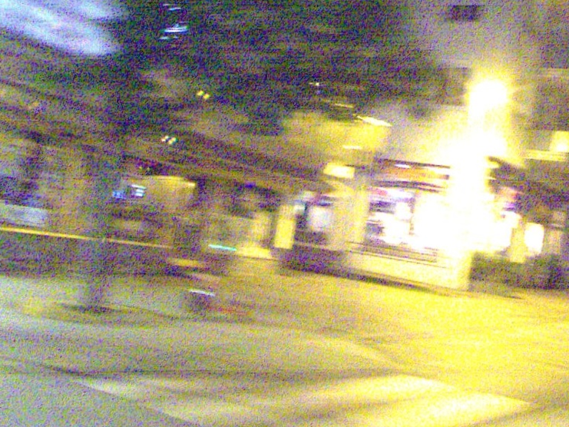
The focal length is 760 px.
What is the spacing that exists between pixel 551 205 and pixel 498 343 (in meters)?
20.7

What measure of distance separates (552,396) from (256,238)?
486 inches

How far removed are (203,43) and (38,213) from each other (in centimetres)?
700

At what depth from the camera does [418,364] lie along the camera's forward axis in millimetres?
10109

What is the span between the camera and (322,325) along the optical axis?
13.0 m

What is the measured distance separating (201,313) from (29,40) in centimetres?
537

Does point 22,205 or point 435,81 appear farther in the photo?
point 22,205

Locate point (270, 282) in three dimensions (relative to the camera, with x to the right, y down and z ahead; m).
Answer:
(-0.28, 1.70, 19.66)

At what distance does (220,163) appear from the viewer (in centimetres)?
1626

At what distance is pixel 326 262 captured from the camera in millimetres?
24283

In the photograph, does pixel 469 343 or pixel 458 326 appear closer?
pixel 469 343

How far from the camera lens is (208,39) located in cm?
957

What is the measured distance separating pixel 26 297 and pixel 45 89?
2872mm

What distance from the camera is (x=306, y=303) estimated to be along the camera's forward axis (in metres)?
15.9

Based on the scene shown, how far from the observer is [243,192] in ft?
72.1

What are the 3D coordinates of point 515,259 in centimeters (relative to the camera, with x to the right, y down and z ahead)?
(938, 178, 2967)

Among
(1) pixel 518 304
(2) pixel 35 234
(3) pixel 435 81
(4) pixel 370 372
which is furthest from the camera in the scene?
(1) pixel 518 304

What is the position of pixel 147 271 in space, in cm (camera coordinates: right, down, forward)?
(-291, 124, 1719)

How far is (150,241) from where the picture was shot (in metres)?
17.6

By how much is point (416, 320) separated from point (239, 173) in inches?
193

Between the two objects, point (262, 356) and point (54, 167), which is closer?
point (262, 356)

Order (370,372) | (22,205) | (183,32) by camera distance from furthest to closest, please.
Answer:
(22,205)
(183,32)
(370,372)

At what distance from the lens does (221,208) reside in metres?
19.1
